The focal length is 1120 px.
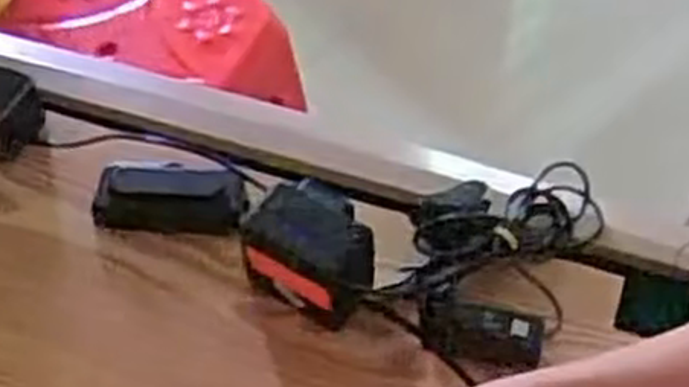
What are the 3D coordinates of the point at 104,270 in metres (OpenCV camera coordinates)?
(-0.162, 0.052, 0.746)

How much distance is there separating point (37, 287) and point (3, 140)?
121 millimetres

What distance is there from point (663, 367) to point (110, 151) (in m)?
0.45

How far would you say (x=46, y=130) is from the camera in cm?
81.7

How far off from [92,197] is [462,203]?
10.15 inches

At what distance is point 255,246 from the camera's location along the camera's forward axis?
0.71m

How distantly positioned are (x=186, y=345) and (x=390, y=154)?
210 millimetres

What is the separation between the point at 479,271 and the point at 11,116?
0.35 metres

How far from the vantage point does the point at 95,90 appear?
85.9 centimetres

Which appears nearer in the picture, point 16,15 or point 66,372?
point 66,372

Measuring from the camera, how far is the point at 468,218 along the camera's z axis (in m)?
0.74

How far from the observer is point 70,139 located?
2.648ft

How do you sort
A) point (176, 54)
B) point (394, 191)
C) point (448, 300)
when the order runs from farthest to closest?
point (176, 54), point (394, 191), point (448, 300)

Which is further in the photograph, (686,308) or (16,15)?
(16,15)

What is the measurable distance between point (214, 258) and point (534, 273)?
213 mm

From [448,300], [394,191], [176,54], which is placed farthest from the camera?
[176,54]

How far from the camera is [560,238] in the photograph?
768 mm

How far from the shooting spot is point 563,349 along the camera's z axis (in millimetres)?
720

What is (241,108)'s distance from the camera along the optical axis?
2.780 ft

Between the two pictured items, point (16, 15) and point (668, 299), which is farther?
point (16, 15)

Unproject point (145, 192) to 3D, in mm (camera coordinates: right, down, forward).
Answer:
(-136, -1, 760)

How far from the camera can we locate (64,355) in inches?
27.99

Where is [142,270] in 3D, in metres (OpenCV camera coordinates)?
(-0.136, 0.052, 0.745)
